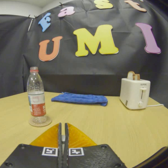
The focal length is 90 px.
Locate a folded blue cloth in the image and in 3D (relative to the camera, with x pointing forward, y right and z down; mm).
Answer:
(80,98), at (579, -23, 104)

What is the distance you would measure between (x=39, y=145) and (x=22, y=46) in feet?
4.454

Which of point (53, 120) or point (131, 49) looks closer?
point (53, 120)

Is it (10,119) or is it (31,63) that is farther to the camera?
(31,63)

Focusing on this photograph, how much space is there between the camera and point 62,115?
35.8cm

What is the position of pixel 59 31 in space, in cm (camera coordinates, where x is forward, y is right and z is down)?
(77.9, -22.8, -64.9)

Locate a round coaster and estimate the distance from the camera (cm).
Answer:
(40, 122), 26.7 cm

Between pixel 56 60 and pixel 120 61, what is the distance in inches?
22.26

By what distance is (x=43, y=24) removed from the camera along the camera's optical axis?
86.4 cm

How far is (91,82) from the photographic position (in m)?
0.694

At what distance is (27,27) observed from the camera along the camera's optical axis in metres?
0.930

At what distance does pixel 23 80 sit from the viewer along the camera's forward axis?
97.4 centimetres

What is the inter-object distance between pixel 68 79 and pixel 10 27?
1308mm

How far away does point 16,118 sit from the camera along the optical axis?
269 millimetres

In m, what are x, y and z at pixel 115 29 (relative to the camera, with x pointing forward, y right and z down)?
(0.570, 0.294, -0.495)

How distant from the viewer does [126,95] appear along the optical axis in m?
0.462

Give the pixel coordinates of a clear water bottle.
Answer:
(36, 94)

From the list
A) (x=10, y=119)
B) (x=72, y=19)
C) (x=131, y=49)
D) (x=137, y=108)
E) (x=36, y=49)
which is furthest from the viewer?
(x=36, y=49)

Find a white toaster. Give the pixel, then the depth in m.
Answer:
(135, 94), 0.386 m

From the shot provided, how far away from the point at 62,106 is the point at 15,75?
0.888 metres

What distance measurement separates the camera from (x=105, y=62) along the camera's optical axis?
64.5 centimetres
